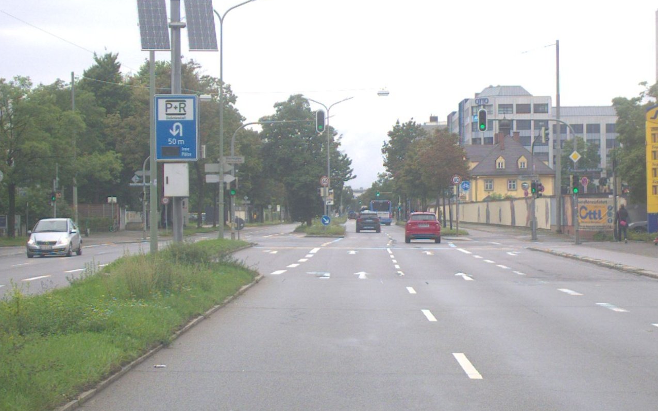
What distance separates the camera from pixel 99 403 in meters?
13.7

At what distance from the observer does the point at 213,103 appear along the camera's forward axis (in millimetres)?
39710

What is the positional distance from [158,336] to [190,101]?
2180cm

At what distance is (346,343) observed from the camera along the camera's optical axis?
21087 mm

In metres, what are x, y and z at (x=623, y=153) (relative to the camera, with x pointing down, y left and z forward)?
(-2.32, -13.32, 79.85)

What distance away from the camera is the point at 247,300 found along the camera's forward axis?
99.7 ft

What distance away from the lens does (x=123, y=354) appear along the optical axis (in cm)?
1572

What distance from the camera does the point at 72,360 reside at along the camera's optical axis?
14.8 meters

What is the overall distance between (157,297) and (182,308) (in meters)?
1.22

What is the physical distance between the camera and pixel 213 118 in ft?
131

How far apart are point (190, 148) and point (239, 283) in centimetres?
805

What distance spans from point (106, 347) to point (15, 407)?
4.27m

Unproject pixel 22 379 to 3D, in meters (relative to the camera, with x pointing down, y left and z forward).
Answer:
(1.21, 2.14, 12.34)

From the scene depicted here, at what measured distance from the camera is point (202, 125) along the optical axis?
131 ft

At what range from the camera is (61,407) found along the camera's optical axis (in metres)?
12.5

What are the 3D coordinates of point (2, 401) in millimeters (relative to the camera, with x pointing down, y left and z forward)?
(1299, 2173, 11762)
